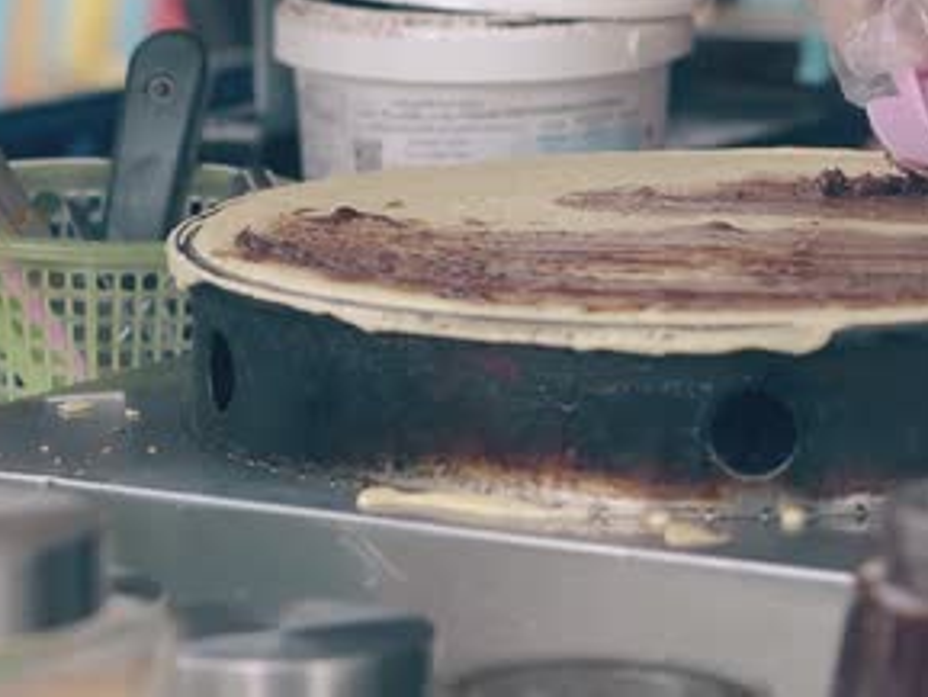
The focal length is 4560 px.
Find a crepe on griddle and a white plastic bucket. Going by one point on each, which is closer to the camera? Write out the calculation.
Crepe on griddle: pixel (682, 248), depth ≈ 168.4 cm
White plastic bucket: pixel (473, 75), depth ≈ 199.1 cm
Comparison: 168.4 < 199.1
Closer to the camera: crepe on griddle
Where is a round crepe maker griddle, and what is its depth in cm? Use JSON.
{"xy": [704, 396], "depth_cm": 156.2}
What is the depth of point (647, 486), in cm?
157.2
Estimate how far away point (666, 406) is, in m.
1.57
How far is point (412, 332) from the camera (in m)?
1.58
